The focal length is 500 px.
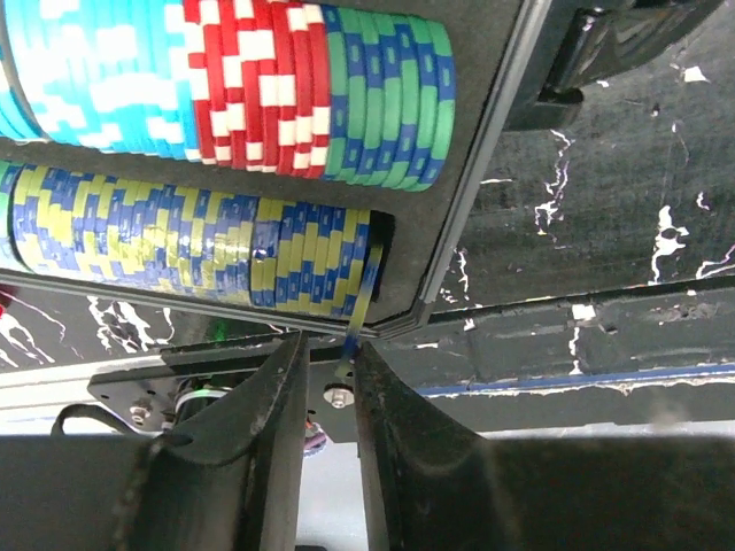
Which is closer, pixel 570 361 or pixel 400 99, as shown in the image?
pixel 400 99

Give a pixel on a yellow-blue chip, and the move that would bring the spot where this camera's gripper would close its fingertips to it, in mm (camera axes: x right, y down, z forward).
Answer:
(360, 312), offset (9, -9, -8)

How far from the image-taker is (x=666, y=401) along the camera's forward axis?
291mm

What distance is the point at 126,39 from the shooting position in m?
0.094

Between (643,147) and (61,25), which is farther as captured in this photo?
(643,147)

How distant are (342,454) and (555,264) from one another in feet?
0.796

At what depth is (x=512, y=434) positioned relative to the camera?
33.1 centimetres

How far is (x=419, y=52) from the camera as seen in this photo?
97 millimetres

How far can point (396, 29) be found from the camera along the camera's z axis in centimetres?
9.7

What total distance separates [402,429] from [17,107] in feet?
0.335

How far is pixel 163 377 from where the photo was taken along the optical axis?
0.328m

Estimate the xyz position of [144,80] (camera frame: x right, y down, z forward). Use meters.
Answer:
(-0.045, -0.039, 0.096)

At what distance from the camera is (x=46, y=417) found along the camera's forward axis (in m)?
0.386

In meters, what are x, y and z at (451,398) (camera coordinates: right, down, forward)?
(0.051, 0.075, 0.306)

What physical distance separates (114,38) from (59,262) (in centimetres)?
7.1

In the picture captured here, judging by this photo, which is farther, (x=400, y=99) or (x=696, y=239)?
(x=696, y=239)

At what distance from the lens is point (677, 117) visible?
0.545 feet

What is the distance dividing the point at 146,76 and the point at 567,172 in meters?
0.145
